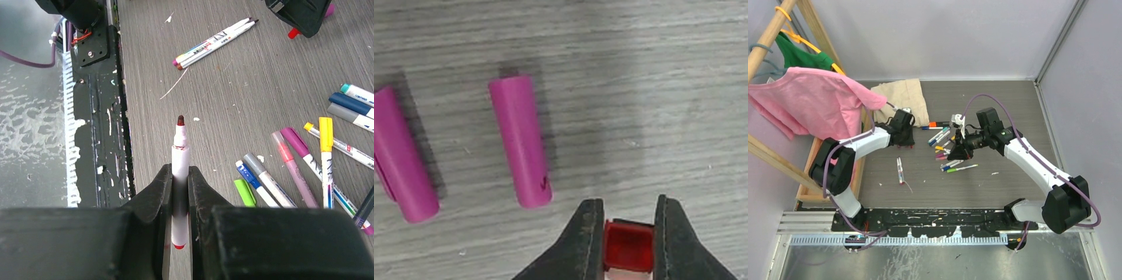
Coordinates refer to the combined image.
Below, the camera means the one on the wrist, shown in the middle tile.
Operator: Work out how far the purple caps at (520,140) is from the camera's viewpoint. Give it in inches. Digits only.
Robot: 6.3
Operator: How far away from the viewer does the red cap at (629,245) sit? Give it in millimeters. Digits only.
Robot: 139
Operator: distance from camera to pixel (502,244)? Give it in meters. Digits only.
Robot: 0.183
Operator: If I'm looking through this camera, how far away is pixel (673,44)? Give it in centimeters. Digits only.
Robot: 16.6
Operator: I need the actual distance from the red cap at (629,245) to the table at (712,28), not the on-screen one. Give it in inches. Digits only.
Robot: 3.0
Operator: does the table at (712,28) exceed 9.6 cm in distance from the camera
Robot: yes
